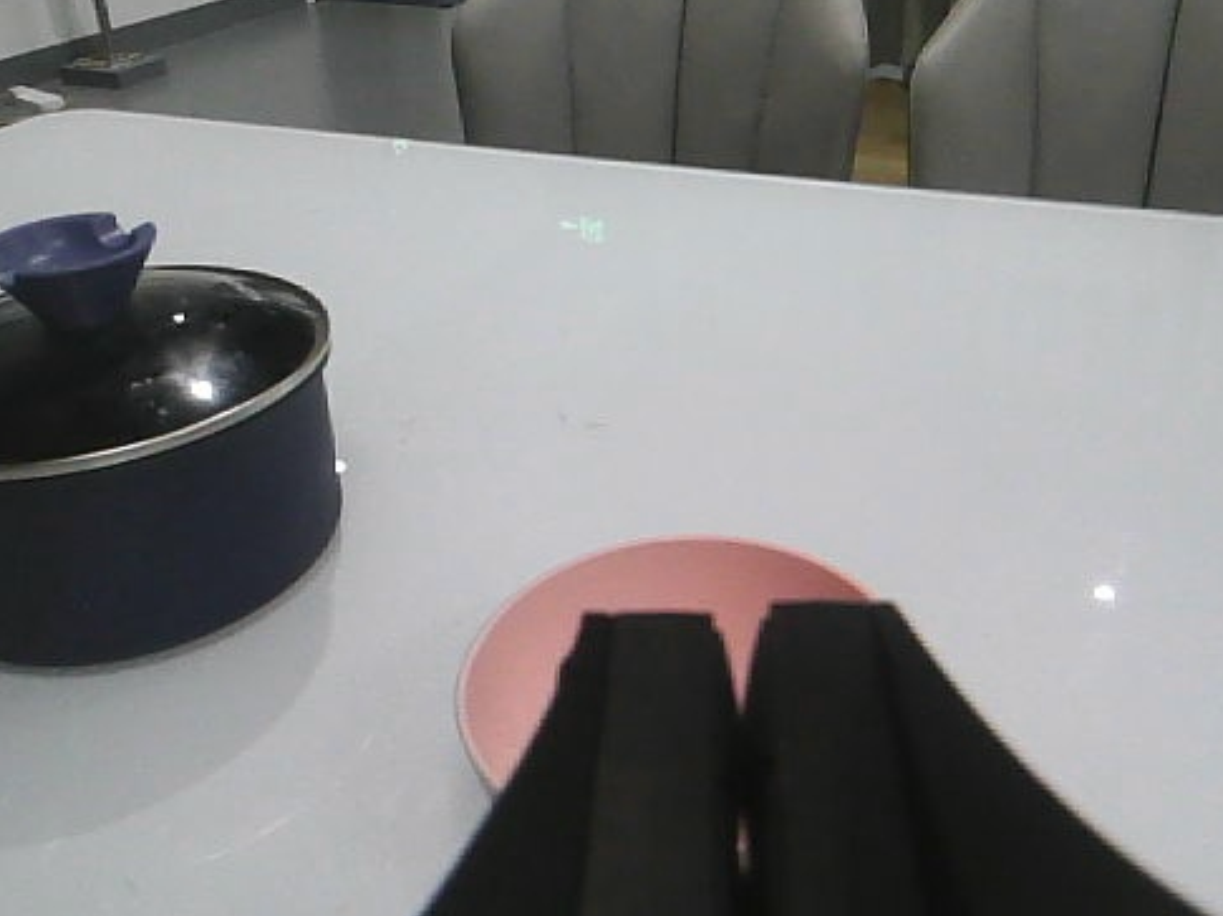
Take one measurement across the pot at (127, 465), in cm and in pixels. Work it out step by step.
Physical size ≈ 15.5 cm
Edge pixels: (126, 233), (126, 657)
Size in pixels = 657 - 233 = 424 px
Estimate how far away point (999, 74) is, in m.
1.241
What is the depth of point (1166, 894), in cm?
7.2
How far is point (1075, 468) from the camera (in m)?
0.573
